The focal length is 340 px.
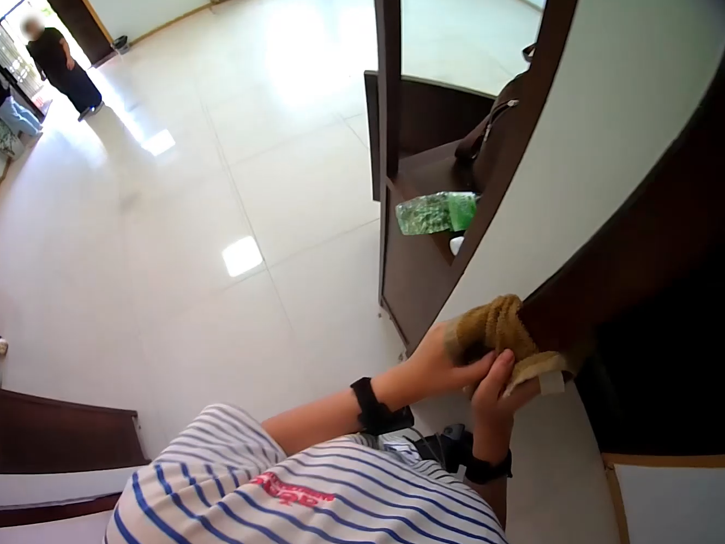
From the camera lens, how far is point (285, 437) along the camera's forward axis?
1.089ft

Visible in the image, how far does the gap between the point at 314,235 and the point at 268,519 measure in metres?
1.477

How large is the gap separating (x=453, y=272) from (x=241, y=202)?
1.469 m

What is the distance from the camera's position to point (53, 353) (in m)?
1.371

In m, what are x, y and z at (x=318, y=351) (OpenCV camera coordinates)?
(-0.189, 0.347, 1.431)

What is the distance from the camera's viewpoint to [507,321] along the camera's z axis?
297 mm

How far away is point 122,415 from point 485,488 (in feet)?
5.221

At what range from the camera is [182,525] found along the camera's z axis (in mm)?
118

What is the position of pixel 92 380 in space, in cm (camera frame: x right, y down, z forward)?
(-146.6, 56.6, 132.4)

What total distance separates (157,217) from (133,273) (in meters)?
0.382

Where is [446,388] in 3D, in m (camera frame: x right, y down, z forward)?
(0.092, 0.122, 0.337)

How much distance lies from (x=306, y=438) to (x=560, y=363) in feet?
0.895

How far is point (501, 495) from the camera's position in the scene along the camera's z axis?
33.8cm

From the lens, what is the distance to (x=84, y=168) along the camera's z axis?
2.409m

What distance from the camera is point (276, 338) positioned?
1.466 meters

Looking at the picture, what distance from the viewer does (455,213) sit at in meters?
0.619

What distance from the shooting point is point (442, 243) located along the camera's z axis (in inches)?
24.17
